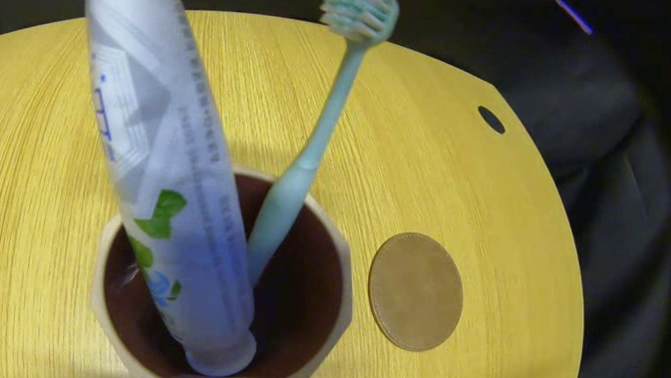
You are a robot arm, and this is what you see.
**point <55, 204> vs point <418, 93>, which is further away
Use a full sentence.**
Measured from the camera, the farther of point <55, 204> and point <418, 93> is point <418, 93>.

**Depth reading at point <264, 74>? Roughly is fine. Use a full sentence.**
In this image, the depth of point <264, 74> is roughly 12 inches.

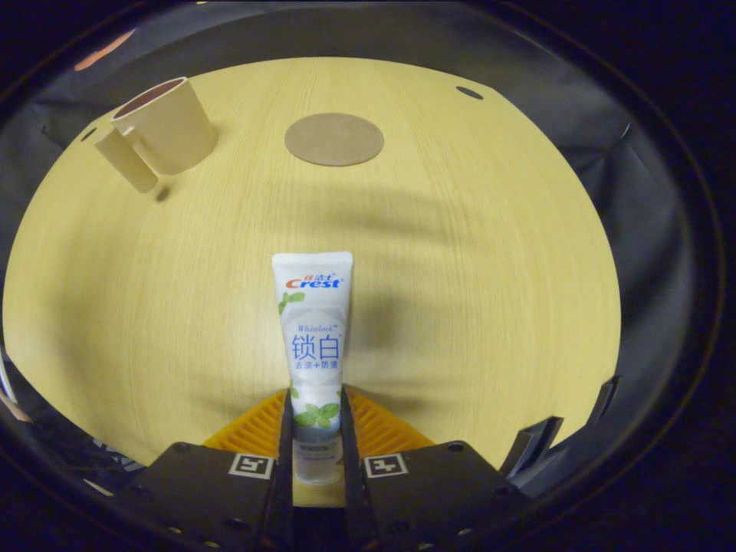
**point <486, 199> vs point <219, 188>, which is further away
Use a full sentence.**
Measured from the camera, the farther of point <486, 199> and point <219, 188> is point <486, 199>.

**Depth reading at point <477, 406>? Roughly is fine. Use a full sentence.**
In this image, the depth of point <477, 406> is roughly 6 inches.

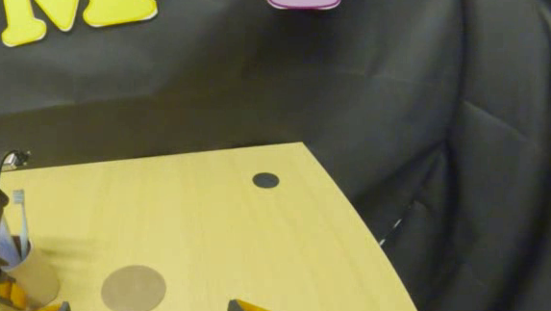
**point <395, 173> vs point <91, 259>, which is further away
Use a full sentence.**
Measured from the camera, the farther of point <395, 173> and point <91, 259> is point <395, 173>.

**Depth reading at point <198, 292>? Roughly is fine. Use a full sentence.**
In this image, the depth of point <198, 292> is roughly 14 inches.

